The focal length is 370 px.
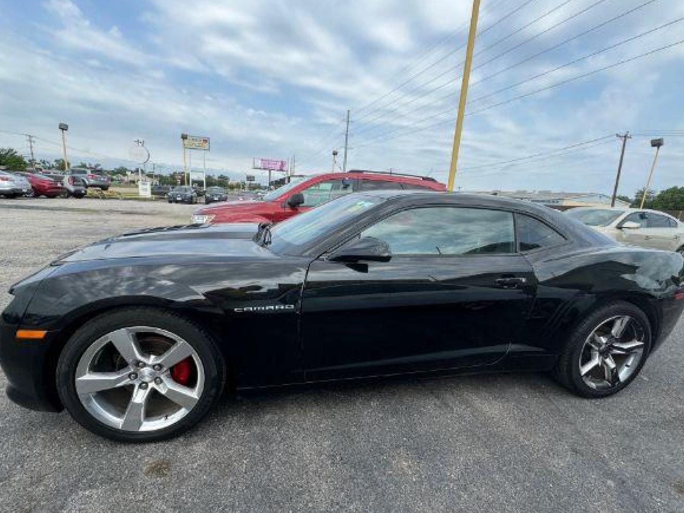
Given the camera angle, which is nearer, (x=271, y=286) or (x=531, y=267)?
(x=271, y=286)

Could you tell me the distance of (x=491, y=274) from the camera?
226 centimetres

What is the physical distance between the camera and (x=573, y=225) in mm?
2731

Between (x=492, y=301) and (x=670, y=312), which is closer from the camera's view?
(x=492, y=301)

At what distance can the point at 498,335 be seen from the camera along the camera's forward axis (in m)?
2.33

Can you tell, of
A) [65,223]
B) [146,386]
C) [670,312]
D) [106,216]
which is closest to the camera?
[146,386]

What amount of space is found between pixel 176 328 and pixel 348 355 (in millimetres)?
928

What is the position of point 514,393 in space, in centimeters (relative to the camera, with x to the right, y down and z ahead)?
(123, 97, 262)

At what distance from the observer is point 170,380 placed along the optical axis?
1.94 m

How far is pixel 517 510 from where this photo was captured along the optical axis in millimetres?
1651

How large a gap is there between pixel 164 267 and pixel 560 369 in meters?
2.64

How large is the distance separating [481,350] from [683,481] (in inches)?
44.3

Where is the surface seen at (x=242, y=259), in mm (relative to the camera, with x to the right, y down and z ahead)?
(-550, 20, 2049)

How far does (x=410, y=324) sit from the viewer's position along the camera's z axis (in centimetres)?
215

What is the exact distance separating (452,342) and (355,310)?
679 mm

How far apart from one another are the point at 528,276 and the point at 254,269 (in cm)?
169

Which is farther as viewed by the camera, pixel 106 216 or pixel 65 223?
pixel 106 216

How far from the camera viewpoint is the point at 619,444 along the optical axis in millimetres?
2137

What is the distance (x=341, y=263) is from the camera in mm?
2066

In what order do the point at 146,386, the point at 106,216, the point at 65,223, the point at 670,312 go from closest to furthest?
1. the point at 146,386
2. the point at 670,312
3. the point at 65,223
4. the point at 106,216

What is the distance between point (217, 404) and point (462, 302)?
63.0 inches

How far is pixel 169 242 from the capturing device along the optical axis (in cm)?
246

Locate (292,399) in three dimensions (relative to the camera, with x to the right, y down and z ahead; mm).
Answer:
(-317, 921, 2361)
